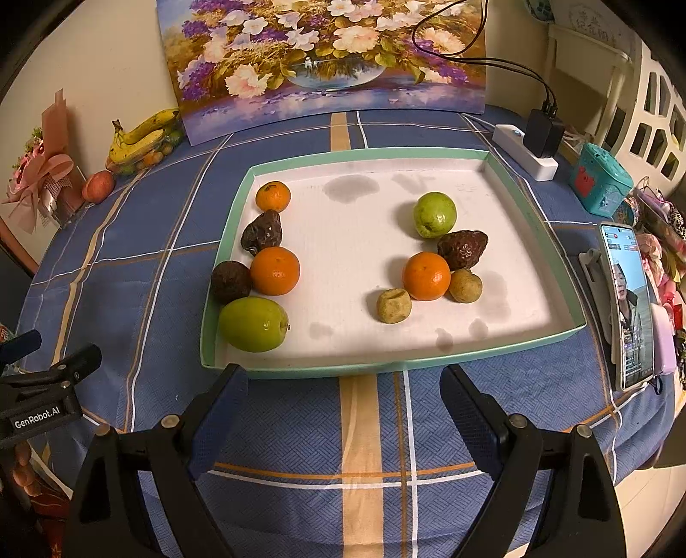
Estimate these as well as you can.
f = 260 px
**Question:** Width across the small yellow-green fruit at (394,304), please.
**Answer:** ~2.4 cm

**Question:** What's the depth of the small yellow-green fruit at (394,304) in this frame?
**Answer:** ~17.2 cm

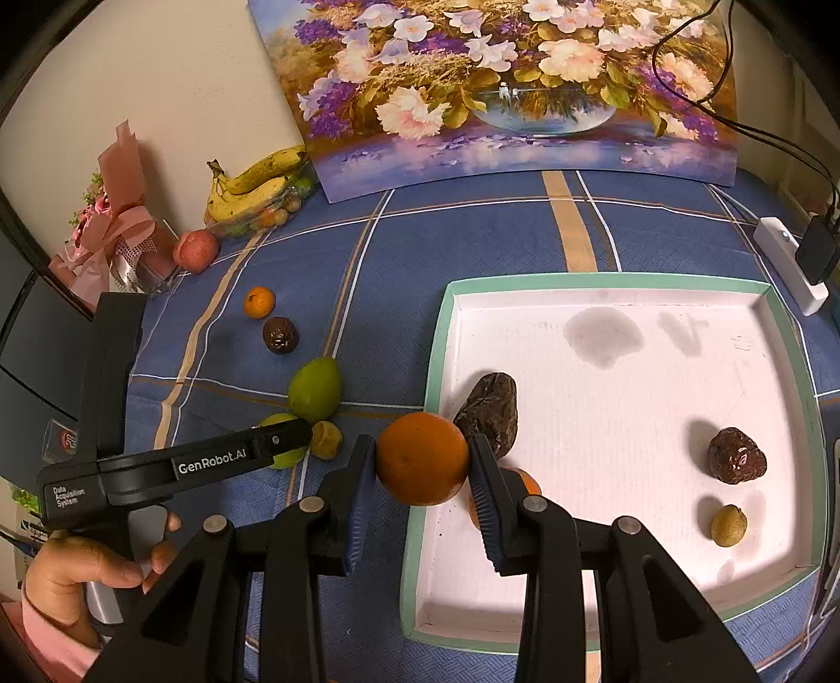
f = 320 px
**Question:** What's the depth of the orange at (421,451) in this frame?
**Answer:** ~10.5 cm

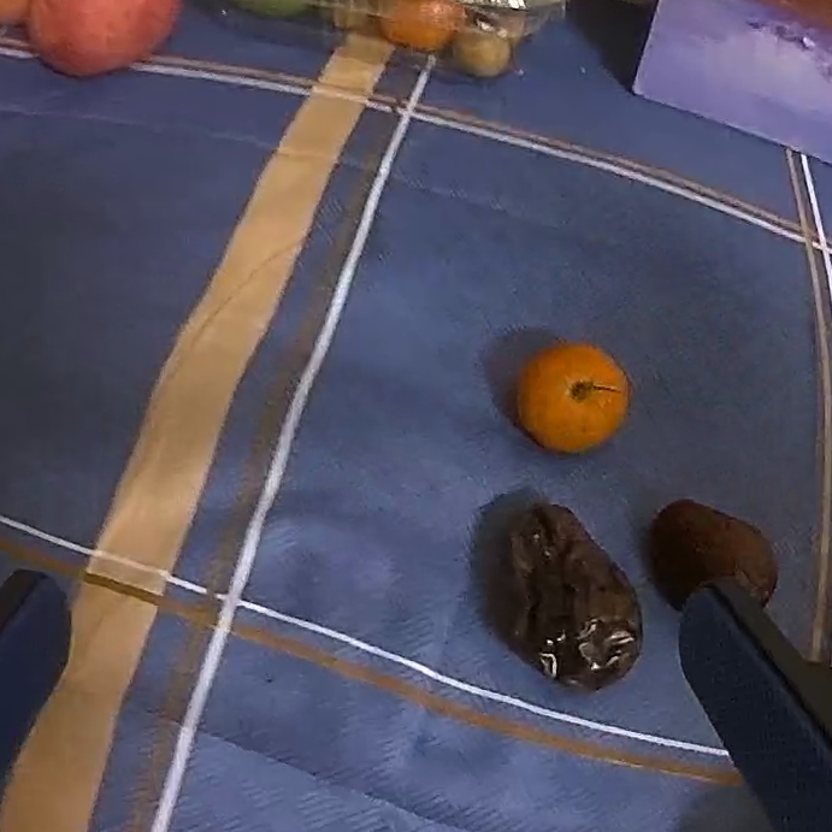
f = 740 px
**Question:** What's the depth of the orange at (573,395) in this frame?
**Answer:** ~21.7 cm

